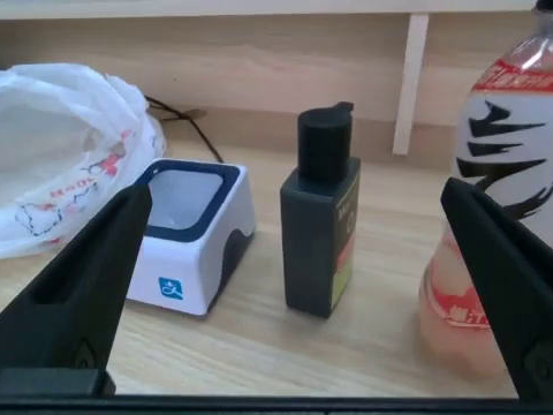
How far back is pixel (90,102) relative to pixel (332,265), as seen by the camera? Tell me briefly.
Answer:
by 25.5 cm
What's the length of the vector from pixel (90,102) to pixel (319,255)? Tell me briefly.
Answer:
~41.4 cm
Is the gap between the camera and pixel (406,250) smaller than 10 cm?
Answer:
No
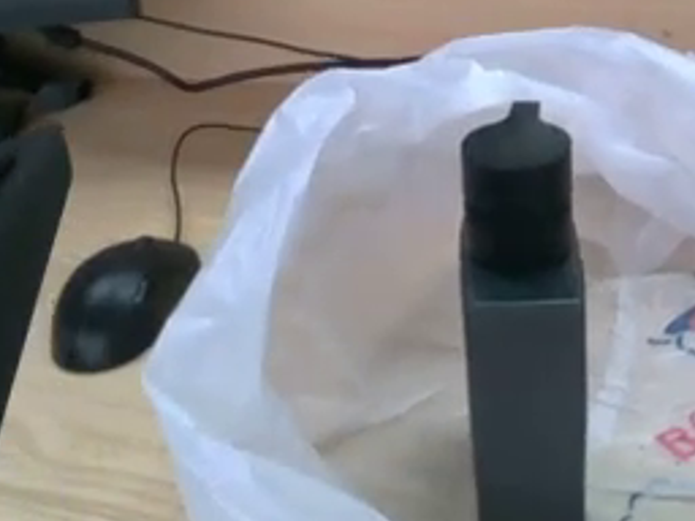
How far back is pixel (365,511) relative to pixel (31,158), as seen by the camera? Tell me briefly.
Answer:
by 13.4 cm
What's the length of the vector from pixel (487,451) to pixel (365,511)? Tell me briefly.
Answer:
~4.3 cm
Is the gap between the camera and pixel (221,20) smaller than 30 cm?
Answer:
No
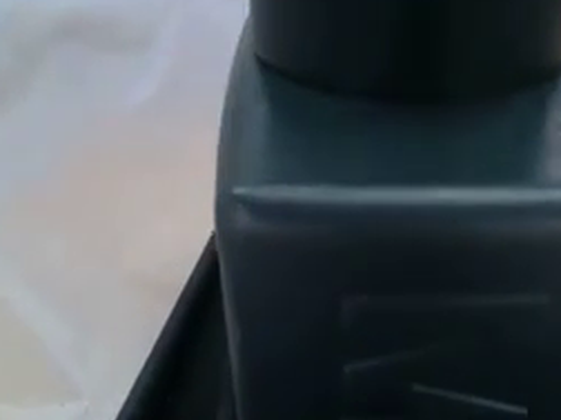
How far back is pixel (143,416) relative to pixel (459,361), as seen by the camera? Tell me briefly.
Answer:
by 2.2 cm
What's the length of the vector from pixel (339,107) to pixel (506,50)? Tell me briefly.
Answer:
~1.5 cm
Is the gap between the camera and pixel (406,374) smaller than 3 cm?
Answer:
No
